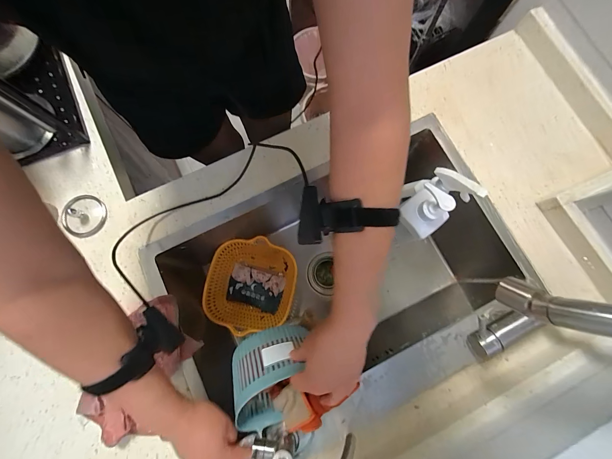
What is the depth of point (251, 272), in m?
0.629
